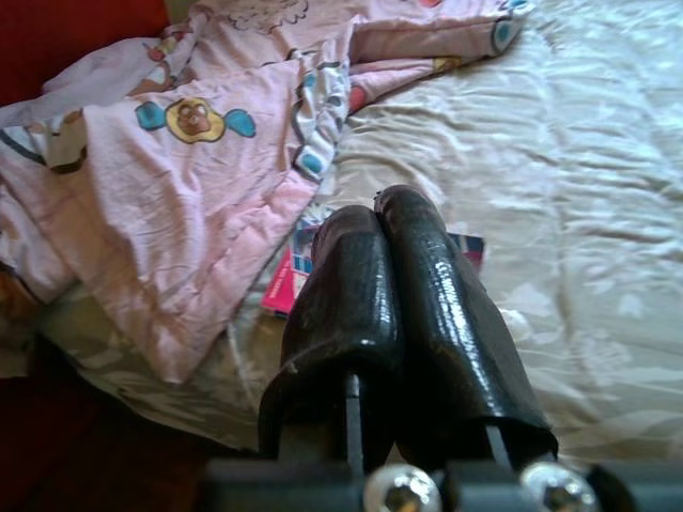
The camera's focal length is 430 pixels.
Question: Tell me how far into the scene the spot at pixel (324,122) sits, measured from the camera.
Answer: Around 61.2 centimeters

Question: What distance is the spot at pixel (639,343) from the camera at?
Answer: Around 43.5 centimeters

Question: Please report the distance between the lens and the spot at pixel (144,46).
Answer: Around 76.8 centimeters

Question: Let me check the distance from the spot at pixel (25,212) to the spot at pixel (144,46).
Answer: Around 43.2 centimeters

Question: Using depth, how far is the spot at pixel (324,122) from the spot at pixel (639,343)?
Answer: Around 46.8 centimeters

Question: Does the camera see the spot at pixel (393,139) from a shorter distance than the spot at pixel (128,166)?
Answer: No

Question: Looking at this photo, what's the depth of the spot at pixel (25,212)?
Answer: Around 49.0 centimeters

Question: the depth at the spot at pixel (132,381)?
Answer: Around 53.2 centimeters

